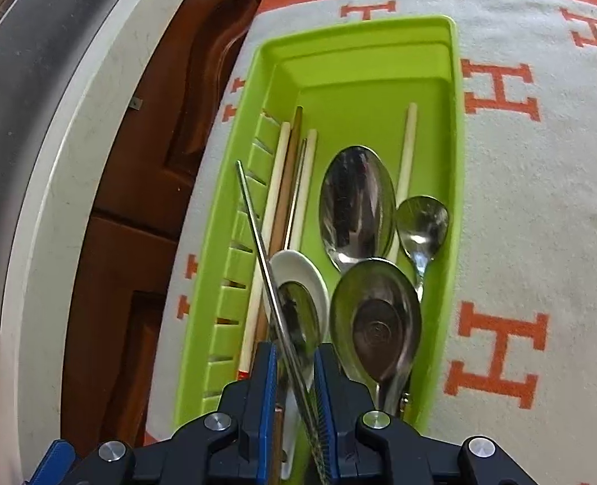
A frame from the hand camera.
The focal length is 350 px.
### Does point 86,18 lie farther from the camera than the thin metal chopstick located at 261,245? (Y/N)
Y

### How far is the lime green utensil tray located at 351,49 from me, looking through this camera? (in cm)
17.9 cm

### What's the depth of point 515,330 in this frame? (in cm)
13.5 cm

